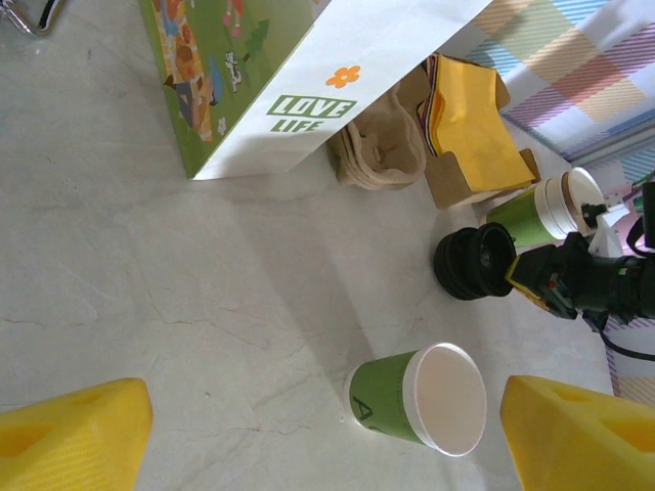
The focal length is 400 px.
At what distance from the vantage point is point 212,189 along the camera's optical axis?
1.243 feet

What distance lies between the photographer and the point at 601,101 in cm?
75.7

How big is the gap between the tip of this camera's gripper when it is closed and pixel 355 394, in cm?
30.3

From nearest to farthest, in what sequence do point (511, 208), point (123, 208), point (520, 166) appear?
point (123, 208)
point (511, 208)
point (520, 166)

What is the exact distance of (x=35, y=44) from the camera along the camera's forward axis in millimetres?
326

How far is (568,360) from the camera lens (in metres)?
0.649

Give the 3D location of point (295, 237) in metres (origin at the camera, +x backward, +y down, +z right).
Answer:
(-0.416, -0.009, -0.027)

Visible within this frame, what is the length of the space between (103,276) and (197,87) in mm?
169

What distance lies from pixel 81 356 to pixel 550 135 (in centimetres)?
92.8

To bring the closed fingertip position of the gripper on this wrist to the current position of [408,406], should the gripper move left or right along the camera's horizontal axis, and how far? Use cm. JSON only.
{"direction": "right", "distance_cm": 6.6}

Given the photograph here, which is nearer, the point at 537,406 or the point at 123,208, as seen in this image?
the point at 537,406

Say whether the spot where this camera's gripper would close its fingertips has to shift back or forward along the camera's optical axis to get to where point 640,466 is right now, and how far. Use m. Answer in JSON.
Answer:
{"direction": "back", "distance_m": 0.037}

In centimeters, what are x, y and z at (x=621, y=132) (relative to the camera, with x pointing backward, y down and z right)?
(-82.7, -23.8, 62.4)

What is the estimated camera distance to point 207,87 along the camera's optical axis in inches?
12.42

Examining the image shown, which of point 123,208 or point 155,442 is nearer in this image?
point 155,442

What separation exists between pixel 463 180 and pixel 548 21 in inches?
12.45

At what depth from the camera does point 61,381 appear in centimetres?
27.5

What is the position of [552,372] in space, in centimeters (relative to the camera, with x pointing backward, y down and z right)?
(-61.2, 19.4, 35.4)

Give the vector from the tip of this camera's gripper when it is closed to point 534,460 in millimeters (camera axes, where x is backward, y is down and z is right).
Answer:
(12, 8, 42)

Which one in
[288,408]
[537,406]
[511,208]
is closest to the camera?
[537,406]

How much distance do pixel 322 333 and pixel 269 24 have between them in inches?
10.91

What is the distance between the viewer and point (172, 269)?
338 mm

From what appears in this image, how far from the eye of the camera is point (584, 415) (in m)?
0.069

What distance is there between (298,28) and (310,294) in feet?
0.826

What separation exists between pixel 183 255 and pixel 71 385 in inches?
4.96

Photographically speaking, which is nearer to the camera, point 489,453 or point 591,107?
point 489,453

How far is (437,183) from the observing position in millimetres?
555
